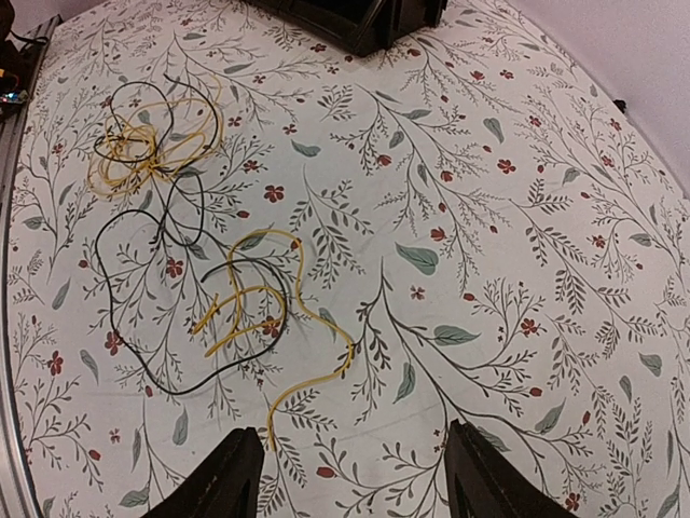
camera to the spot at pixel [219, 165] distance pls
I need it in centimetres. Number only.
29.2
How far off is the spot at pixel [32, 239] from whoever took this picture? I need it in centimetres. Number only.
26.2
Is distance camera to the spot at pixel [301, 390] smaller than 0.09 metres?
No
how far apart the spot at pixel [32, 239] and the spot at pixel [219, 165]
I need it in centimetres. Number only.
20.3
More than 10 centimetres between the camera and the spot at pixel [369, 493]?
Yes
